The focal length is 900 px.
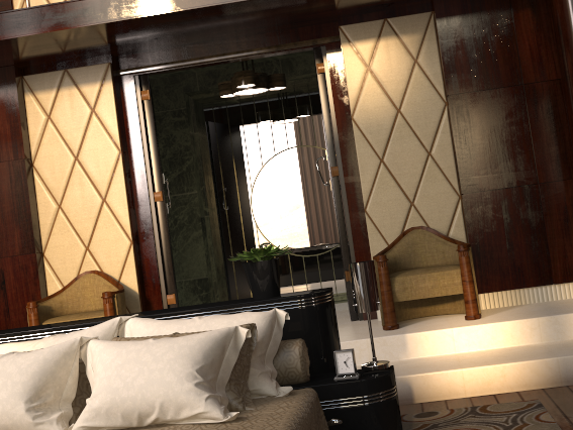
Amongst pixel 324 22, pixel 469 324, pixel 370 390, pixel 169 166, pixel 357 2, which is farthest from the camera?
pixel 169 166

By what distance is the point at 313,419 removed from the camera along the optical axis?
282cm

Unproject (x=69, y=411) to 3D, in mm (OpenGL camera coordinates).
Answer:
(-679, -613, -2851)

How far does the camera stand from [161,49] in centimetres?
588

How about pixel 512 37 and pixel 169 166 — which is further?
pixel 169 166

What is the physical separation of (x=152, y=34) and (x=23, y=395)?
3138 millimetres

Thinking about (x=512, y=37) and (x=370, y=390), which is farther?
(x=512, y=37)

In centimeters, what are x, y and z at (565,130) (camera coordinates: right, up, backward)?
(168, 51, -534)

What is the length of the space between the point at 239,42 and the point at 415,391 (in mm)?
2627

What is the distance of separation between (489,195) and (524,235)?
0.32m

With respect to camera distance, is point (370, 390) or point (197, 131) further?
point (197, 131)

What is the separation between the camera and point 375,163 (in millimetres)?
5576

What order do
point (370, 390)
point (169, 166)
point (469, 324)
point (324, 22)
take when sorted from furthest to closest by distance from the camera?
point (169, 166)
point (324, 22)
point (469, 324)
point (370, 390)

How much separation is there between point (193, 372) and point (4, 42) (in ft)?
10.4

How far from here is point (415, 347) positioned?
4.81 meters

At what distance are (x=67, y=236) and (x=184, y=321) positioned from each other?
111 inches

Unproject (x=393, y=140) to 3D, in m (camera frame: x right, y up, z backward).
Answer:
(0.67, 0.46, -5.56)

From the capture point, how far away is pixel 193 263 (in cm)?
735

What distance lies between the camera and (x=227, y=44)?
5823 millimetres

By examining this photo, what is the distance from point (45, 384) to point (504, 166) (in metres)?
3.39

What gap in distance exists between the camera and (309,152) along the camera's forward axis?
7.55 metres

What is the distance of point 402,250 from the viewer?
5385 millimetres

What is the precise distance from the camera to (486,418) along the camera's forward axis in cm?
383
